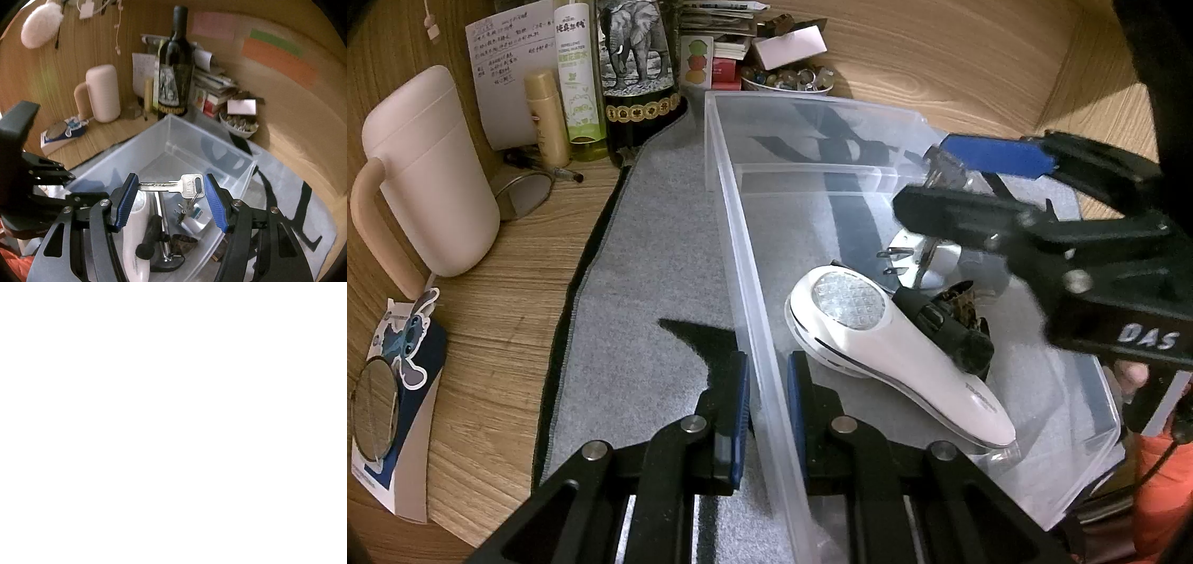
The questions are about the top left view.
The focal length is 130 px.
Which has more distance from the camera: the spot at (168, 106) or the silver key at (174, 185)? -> the spot at (168, 106)
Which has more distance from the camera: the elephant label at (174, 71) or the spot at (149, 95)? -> the spot at (149, 95)
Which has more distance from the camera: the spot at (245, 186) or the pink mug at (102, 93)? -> the pink mug at (102, 93)
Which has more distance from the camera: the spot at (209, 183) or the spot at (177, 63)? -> the spot at (177, 63)
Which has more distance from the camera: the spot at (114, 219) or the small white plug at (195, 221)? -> the small white plug at (195, 221)
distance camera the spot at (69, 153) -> 10.1 in
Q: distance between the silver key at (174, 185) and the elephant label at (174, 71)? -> 8.3 in
